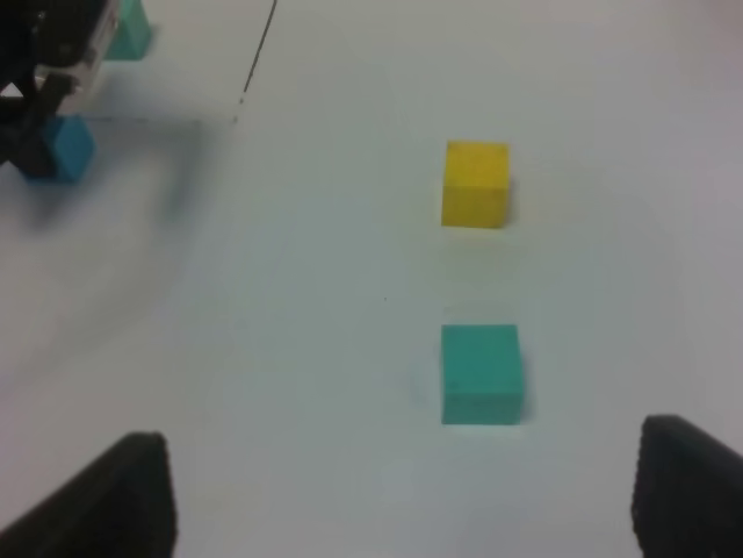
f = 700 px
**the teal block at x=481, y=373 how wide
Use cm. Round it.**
Just about 4 cm.

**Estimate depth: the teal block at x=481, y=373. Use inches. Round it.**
Depth: 14 in.

